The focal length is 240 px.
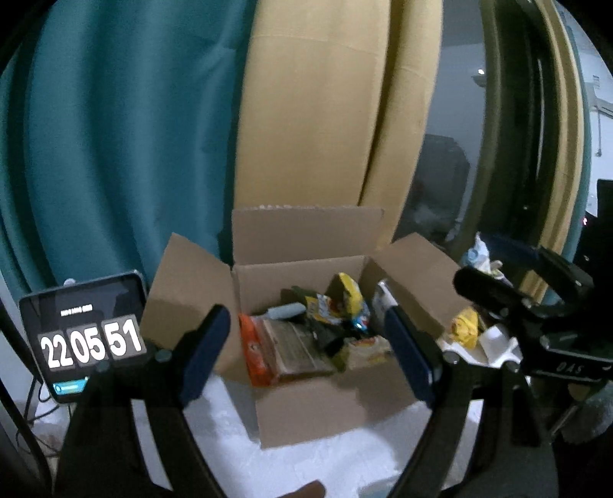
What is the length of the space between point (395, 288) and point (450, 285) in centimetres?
10.0

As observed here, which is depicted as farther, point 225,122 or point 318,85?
point 225,122

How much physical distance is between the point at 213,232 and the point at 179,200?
0.101 meters

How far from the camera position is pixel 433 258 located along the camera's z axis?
39.2 centimetres

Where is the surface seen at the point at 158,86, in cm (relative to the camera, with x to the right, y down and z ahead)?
(-16.7, -18.4, 18.2)

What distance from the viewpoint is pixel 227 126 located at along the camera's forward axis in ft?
0.978

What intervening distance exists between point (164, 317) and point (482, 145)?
1.323 meters

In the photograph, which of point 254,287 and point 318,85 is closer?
point 318,85

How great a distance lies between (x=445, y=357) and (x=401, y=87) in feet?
1.166

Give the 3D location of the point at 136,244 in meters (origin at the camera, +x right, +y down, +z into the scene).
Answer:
(-0.229, -0.005, 0.262)

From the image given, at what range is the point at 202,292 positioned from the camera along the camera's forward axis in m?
0.265

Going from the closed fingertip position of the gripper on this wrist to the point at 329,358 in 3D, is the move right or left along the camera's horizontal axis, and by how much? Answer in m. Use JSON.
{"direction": "right", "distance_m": 0.035}

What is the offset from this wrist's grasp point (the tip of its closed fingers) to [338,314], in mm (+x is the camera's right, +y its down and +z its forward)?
(62, 89, 298)

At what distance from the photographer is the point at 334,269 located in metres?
0.454

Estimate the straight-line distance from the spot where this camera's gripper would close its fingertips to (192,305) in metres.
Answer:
0.161

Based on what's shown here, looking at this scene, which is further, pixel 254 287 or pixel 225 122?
pixel 254 287

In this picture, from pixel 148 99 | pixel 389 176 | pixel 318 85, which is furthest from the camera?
pixel 389 176

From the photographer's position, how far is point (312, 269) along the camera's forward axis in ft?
1.437

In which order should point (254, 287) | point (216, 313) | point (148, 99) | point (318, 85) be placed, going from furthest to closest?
1. point (254, 287)
2. point (318, 85)
3. point (148, 99)
4. point (216, 313)

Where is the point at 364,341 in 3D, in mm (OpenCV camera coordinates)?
(88, 140, 328)

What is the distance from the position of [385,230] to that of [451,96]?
77.5 centimetres

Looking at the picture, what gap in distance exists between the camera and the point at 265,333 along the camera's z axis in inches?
12.39

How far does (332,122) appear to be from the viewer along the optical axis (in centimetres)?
29.0

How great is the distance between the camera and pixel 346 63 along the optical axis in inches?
9.44

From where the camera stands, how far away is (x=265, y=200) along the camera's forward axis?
0.335m

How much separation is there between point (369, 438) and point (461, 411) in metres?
0.303

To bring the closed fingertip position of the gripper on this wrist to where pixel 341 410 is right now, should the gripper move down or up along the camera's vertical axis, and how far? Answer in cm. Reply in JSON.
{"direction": "down", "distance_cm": 15.2}
